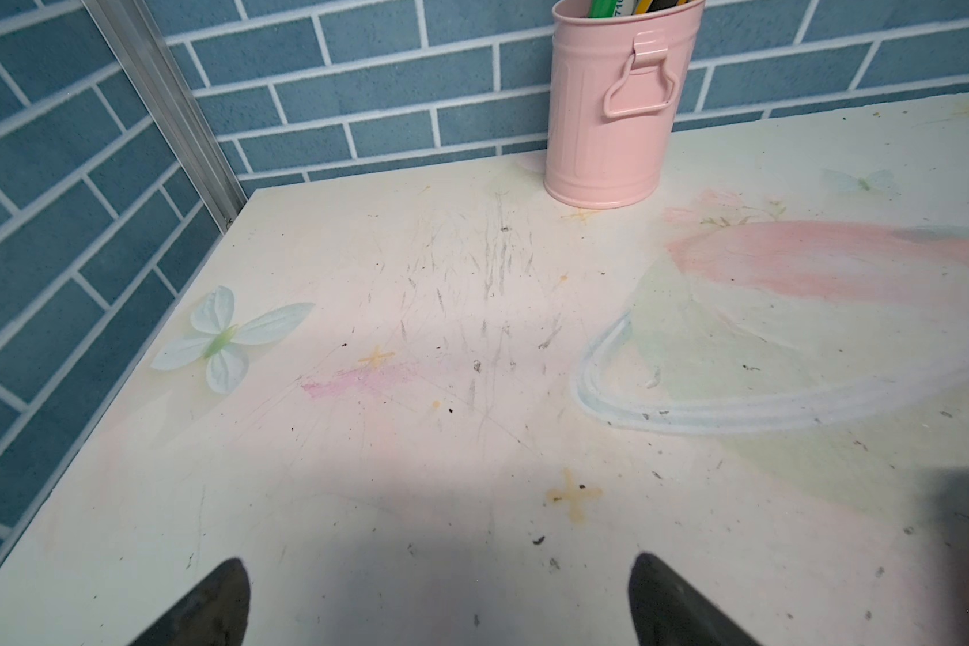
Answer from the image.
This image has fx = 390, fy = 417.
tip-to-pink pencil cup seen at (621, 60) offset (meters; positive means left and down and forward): -0.122, -0.130, 0.234
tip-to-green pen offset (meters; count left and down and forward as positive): -0.105, -0.154, 0.235
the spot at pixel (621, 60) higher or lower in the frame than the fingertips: higher
